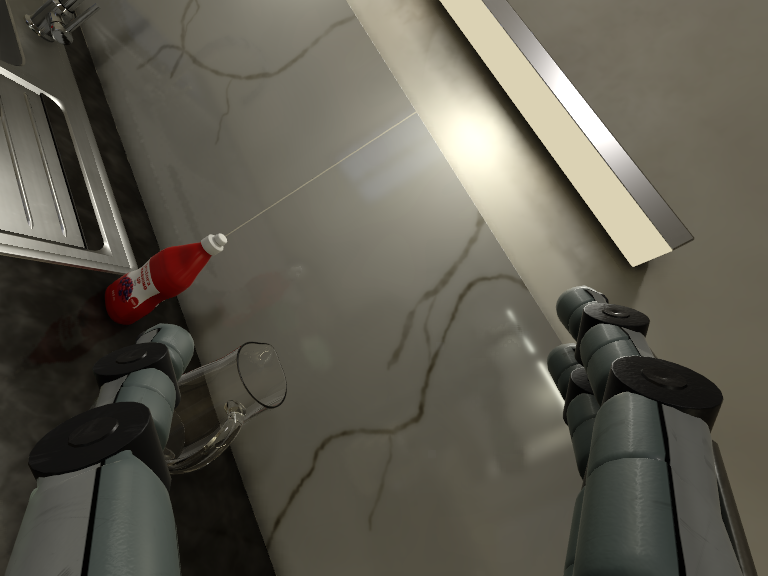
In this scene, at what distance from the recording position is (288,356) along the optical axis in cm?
63.1

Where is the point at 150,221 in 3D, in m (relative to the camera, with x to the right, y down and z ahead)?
(-0.514, -0.146, 0.754)

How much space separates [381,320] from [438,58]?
1.637 feet

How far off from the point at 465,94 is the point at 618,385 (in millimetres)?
670

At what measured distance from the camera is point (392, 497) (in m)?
0.554

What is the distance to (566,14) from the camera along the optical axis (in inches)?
23.26

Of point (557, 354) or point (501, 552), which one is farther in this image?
point (501, 552)

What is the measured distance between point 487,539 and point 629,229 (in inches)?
19.44

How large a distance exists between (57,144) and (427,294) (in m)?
0.735

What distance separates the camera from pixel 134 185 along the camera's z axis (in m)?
0.769

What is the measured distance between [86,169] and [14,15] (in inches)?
14.76

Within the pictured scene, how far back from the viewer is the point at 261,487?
612 millimetres

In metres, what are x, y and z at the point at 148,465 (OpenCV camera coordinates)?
(-0.050, 0.038, 0.073)

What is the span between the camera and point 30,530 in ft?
0.174

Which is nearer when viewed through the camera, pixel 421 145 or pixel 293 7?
pixel 421 145

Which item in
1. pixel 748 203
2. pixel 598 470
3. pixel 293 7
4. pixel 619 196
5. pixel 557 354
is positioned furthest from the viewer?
pixel 293 7

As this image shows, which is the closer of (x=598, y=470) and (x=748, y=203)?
(x=598, y=470)

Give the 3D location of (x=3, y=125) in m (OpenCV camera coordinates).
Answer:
(-0.622, -0.266, 0.560)

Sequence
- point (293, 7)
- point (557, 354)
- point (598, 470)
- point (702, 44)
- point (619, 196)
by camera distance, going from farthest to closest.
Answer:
1. point (293, 7)
2. point (702, 44)
3. point (619, 196)
4. point (557, 354)
5. point (598, 470)

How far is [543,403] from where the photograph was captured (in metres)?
0.517

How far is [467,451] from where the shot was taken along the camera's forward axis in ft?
1.755

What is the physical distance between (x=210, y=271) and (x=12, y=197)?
0.293 metres

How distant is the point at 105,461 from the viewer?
0.213ft
